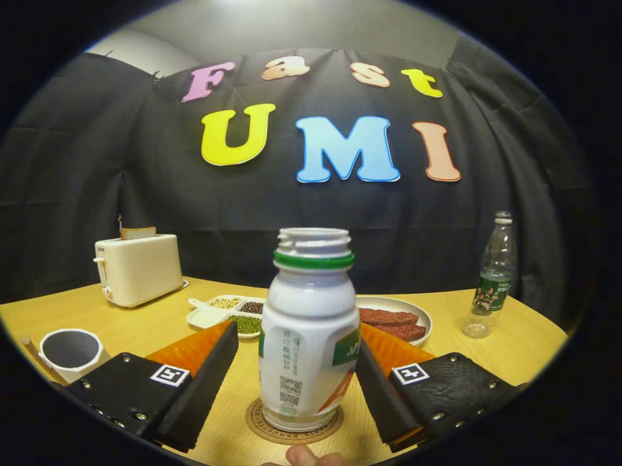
please estimate depth for the spot at column 306, row 268
(Unit: centimeters) Return JSON. -> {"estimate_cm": 9.0}
Say which is more distant from the camera: the spot at column 412, row 171 or the spot at column 249, row 301. Return JSON. -> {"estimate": "spot at column 412, row 171"}
Has the spot at column 158, row 269 got more than 20 cm of space between it and the camera? Return JSON. -> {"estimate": true}
Any idea how far the spot at column 249, row 301 is from the spot at column 158, row 269, in centimeters? Return JSON. -> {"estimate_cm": 22.8}
Estimate the camera's range to the spot at column 346, row 208. (Unit: centimeters) Return JSON. -> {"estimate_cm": 64.8}
